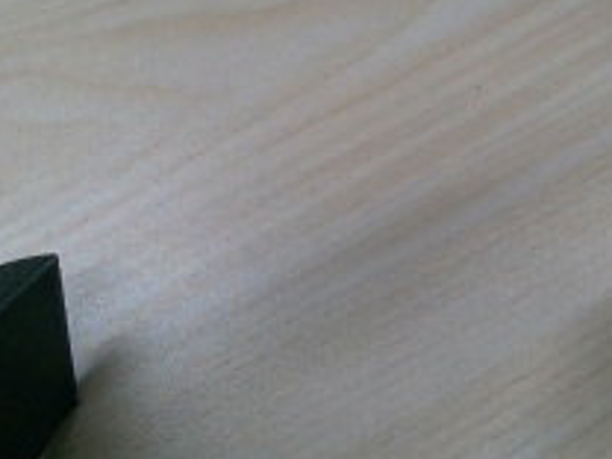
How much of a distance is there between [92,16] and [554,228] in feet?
0.430

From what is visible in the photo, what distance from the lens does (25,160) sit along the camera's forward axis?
15.3cm

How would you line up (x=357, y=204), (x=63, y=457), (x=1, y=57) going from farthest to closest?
(x=1, y=57)
(x=357, y=204)
(x=63, y=457)

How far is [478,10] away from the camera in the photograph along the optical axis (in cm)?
17.4

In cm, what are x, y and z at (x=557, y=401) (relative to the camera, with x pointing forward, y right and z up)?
(12.4, 5.0, -3.4)

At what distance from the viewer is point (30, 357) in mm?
84

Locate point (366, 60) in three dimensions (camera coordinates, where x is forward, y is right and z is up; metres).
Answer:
(0.166, 0.016, 0.044)

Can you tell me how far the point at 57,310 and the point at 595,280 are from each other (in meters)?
0.108

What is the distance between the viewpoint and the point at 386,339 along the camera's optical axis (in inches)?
5.15

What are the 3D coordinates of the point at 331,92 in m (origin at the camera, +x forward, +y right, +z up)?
(0.161, 0.006, 0.034)

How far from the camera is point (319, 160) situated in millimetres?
152

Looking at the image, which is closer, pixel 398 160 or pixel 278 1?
pixel 398 160

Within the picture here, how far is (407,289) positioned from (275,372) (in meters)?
0.033

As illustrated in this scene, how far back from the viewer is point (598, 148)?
0.153 metres

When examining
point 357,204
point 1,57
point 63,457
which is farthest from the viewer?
point 1,57

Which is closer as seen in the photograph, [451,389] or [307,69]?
[451,389]

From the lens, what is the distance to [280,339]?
0.131 metres

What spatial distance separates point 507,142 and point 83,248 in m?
0.102

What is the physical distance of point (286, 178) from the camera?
0.491 ft

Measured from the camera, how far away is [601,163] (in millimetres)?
151

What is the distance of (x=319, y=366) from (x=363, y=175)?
0.154ft

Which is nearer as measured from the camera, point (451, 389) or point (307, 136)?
point (451, 389)

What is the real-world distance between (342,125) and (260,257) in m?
0.040
